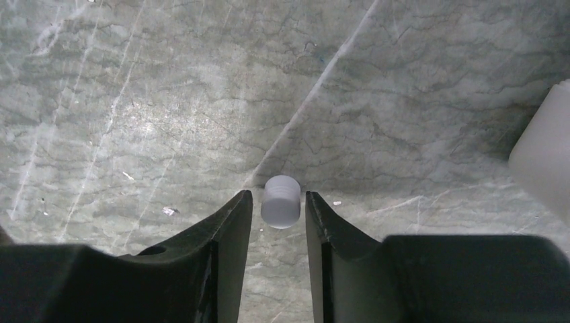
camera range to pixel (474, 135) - 14.4 cm
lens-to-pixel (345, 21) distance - 12.2 cm
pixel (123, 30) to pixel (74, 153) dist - 7.4 cm
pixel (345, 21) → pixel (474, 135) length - 8.5 cm
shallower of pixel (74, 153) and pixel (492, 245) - pixel (492, 245)
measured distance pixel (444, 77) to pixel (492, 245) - 11.9 cm
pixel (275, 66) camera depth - 13.1 cm
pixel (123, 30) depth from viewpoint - 12.6 cm
